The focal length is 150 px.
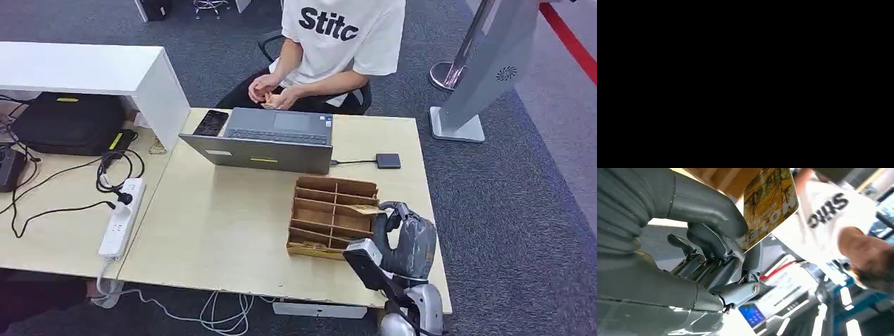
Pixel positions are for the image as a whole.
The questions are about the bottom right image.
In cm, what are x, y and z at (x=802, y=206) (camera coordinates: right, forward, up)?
(28.7, 76.1, 23.6)

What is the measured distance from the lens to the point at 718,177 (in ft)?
0.768

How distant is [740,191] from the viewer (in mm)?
259

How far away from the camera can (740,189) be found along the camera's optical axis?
10.11 inches

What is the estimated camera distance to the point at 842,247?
2.239ft

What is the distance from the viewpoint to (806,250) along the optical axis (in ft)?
2.489

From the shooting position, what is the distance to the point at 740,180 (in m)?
0.248

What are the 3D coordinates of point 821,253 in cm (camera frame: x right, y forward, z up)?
(37.2, 74.0, -0.2)

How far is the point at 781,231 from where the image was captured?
0.788 meters

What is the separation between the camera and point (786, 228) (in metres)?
0.776

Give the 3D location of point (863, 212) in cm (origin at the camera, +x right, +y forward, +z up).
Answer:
(56.3, 71.8, 19.4)

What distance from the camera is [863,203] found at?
0.723 meters
